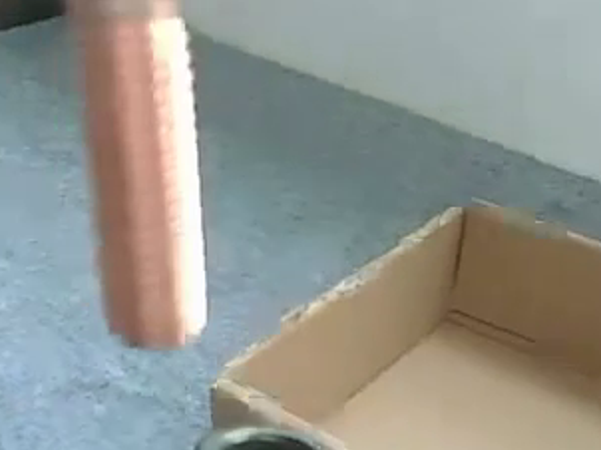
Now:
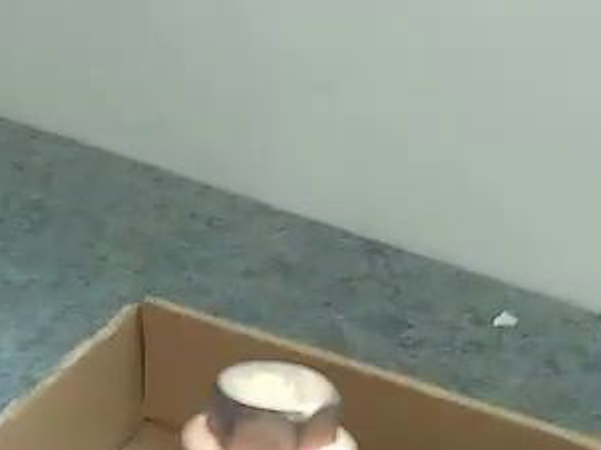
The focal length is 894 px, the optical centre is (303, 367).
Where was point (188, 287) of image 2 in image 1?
hidden
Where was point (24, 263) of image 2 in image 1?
[338, 189]
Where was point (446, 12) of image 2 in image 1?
out of view
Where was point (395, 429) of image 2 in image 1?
out of view
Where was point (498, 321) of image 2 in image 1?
out of view
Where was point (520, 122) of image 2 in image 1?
out of view
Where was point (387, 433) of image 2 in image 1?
out of view
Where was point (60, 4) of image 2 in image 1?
out of view
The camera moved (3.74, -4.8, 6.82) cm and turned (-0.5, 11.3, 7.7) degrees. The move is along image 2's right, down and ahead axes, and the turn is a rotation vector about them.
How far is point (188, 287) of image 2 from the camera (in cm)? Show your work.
Match in image 1: hidden, so can't triangulate
Depth by eye ≈ 39.6 cm
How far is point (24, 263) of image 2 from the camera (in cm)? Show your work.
Match in image 1: (338, 189)
Lens distortion: small
With the camera's turn undone = (338, 189) rotated by (0.5, -11.3, -7.7) degrees = (136, 187)
Disparity in x = 136 - 24 = 112 px
Pixels from centre = 136 - 303 = -167 px
Depth = (focal length * move right - pixels from centre * move ahead) / disparity = (894 * 3.74 - (-167) * 6.82) / 112 = (3343.56 - (-1138.94)) / 112 = 4482.5 / 112 = 40.0 cm
